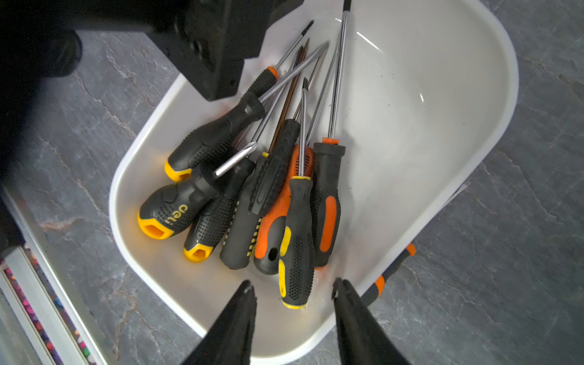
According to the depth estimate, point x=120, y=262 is 20.1 centimeters from the camera.
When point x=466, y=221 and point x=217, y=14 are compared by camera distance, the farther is point x=466, y=221.
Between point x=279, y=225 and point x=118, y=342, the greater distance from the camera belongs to point x=118, y=342.
